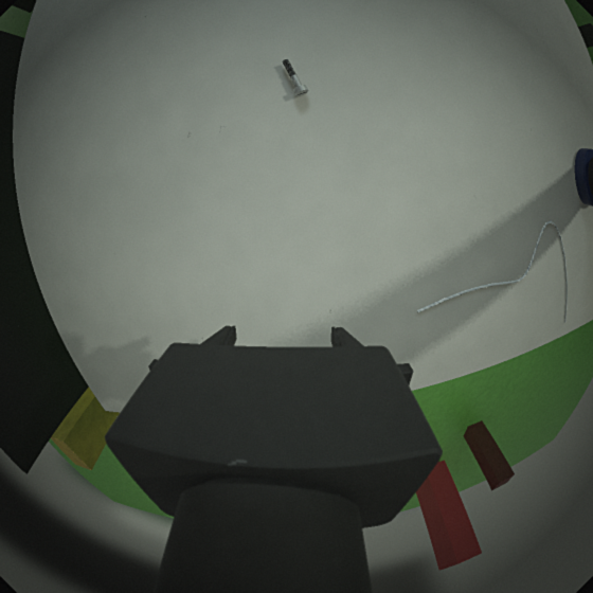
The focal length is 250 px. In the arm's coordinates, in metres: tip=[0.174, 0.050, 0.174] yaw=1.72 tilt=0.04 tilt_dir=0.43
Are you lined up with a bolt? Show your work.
Bolt: at (294, 79)
Spot straight below the gripper: (287, 271)
Gap right in the picture ≈ 0.004 m
Gap up in the picture ≈ 0.170 m
Picture right, in the arm's axes = (cos(yaw), sin(yaw)) = (cos(1.72), sin(1.72)) = (-0.149, 0.989)
Picture up, in the arm's axes = (-sin(yaw), cos(yaw)) = (-0.989, -0.149)
Move = gap right * picture right + gap up * picture up = 0.004 * (-0.149, 0.989) + 0.170 * (-0.989, -0.149) = (-0.169, -0.021) m
New position = tip + move = (0.174, 0.050) + (-0.169, -0.021) = (0.005, 0.029) m
Length of the move = sqrt((-0.169)^2 + (-0.021)^2) = 0.170 m
Lined up (within 0.02 m)? 0.170 >= 0.02, so no
